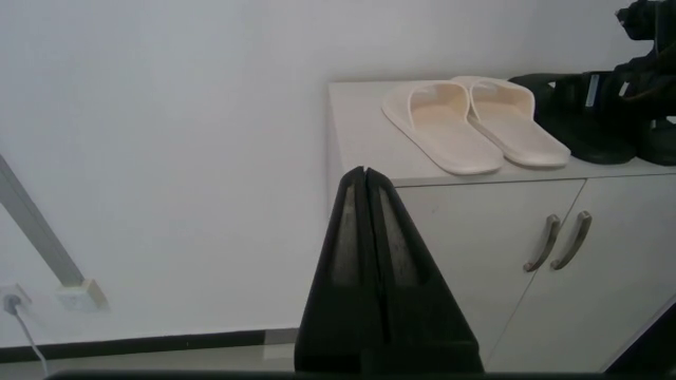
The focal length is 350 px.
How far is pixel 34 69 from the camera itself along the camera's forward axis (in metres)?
0.489

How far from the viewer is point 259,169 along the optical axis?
0.627 m

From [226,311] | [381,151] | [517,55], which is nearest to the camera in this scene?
[381,151]

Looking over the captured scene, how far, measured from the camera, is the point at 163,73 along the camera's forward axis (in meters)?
0.514

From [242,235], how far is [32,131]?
0.384 m

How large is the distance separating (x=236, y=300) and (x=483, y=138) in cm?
69.8

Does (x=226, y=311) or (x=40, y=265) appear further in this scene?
(x=226, y=311)

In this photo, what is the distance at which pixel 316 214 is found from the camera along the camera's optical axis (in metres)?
0.698

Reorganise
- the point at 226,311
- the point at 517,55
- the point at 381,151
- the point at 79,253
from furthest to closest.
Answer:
the point at 226,311
the point at 79,253
the point at 517,55
the point at 381,151

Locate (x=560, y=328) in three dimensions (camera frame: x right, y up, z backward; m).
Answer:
(0.358, -0.219, -0.545)

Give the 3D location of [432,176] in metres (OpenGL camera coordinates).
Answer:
(0.090, 0.015, -0.324)

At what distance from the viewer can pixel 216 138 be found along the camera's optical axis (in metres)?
0.584

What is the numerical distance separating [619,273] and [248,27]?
62.3cm

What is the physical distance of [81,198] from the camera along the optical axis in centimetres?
62.0

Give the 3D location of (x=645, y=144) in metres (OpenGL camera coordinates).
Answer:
(0.329, 0.052, -0.362)

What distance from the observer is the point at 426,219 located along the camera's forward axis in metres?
0.354

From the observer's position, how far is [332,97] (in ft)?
1.596

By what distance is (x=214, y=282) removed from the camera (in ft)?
2.589

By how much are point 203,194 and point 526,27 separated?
24.54 inches

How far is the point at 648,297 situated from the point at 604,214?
0.240 meters

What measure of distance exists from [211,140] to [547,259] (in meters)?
0.532

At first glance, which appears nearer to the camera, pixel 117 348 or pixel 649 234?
pixel 649 234

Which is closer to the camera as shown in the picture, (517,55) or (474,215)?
(474,215)
